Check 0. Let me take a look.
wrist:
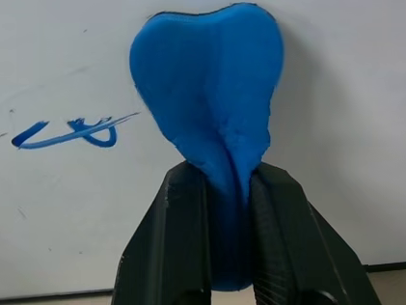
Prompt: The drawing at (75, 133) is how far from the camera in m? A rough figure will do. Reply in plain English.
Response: I'd say 0.12 meters.

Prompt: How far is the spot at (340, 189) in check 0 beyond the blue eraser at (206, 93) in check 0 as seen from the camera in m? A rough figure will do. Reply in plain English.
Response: Around 0.04 meters deeper.

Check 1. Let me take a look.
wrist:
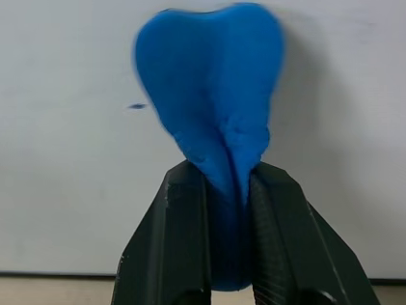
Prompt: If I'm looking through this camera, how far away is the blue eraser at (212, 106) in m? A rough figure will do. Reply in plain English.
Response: 0.09 meters, roughly.

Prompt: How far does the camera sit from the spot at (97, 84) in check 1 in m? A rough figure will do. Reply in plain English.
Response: Estimated at 0.11 meters.

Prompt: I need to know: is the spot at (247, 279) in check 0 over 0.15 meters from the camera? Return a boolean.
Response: false

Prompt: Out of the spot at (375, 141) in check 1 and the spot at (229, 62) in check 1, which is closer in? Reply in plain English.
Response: That would be the spot at (229, 62) in check 1.

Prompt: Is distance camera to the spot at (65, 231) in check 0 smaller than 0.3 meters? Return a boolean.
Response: true

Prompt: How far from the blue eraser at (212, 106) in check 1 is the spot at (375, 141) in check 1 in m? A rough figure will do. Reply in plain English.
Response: It's about 0.06 meters.

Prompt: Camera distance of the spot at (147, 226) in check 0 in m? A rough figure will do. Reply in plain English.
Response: Close to 0.07 meters.

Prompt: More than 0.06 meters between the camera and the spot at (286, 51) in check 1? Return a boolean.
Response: true

